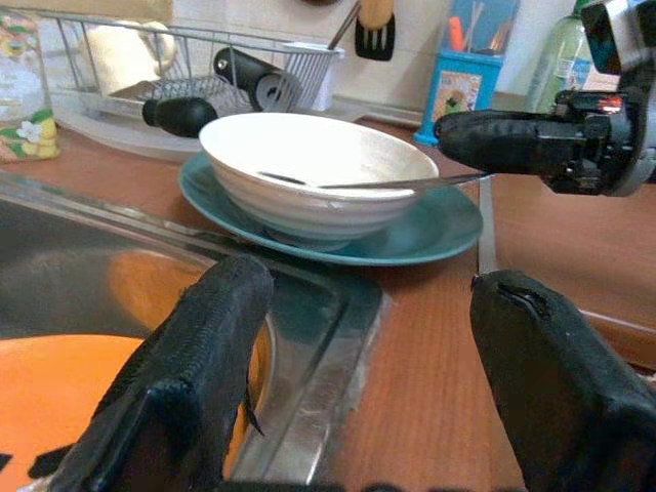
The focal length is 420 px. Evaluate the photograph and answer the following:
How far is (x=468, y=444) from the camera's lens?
7.29 inches

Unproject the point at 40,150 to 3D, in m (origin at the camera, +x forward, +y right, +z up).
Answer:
(0.397, -0.282, 0.095)

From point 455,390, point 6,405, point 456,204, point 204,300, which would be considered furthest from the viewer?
point 456,204

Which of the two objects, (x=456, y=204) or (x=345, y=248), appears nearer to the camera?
(x=345, y=248)

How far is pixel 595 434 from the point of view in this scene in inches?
2.38

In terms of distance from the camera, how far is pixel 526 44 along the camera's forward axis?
0.70 metres

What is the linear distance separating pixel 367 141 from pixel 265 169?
0.09 m

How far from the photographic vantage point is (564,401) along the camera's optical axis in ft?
0.22

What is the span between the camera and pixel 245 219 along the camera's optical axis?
0.29 metres

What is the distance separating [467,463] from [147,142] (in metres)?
0.41

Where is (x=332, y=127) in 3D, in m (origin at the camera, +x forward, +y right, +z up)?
(0.359, 0.000, 0.105)

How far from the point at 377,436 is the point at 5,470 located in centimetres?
21.9

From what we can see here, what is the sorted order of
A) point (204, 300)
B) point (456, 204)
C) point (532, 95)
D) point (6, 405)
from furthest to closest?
point (532, 95) → point (456, 204) → point (6, 405) → point (204, 300)

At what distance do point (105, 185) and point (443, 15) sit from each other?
2.127 feet

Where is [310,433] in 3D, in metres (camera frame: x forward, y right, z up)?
(0.172, -0.009, -0.076)

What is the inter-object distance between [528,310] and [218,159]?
196mm

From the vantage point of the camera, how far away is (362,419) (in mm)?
189

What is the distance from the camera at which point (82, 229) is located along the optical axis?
309mm

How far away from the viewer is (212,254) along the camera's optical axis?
0.28 metres

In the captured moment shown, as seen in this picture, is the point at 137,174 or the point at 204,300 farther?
the point at 137,174

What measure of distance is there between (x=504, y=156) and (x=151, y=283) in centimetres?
25.8

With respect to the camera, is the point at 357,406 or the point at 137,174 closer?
the point at 357,406

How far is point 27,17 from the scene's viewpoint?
0.37 m
